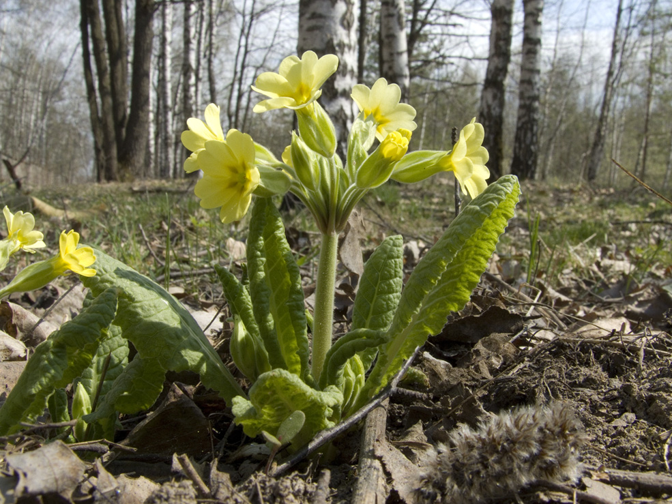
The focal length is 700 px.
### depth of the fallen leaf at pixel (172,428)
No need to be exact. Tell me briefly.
Along the camera's viewing axis, the fallen leaf at pixel (172,428) is 165 millimeters out.

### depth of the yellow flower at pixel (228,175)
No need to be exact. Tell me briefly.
Along the camera's viewing axis, the yellow flower at pixel (228,175) is 151 millimeters out.

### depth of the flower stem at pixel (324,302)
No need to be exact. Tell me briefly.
Along the camera's viewing axis, the flower stem at pixel (324,302) is 165 millimeters out.

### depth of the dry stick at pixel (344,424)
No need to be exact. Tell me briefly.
Along the camera's viewing axis, the dry stick at pixel (344,424) is 155 millimeters out.

